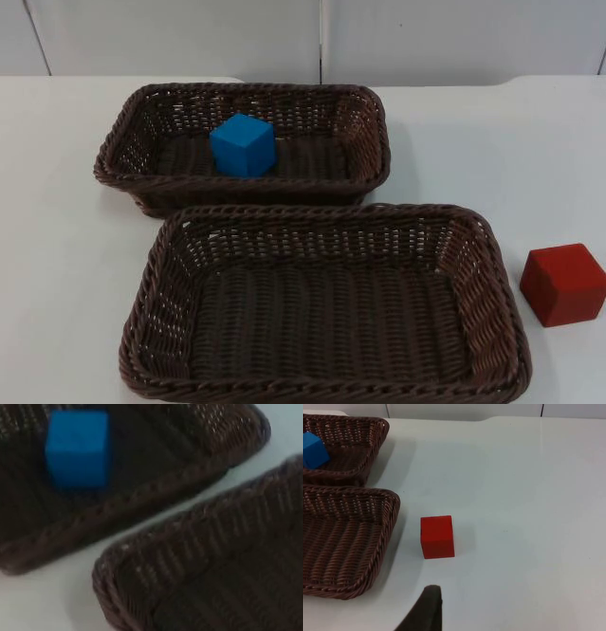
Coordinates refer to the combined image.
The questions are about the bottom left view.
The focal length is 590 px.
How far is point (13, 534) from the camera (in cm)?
50.6
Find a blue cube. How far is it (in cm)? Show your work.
Pixel: (77, 448)
Opposite edges: (78, 410), (78, 490)
Size in pixels = 490 − 410 = 80 px
Actual size ≈ 7.1 cm
Depth = focal length × actual size / size in pixels = 590 × 7.1 / 80 = 52.4 cm
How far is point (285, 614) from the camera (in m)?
0.466
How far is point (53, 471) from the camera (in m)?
0.514
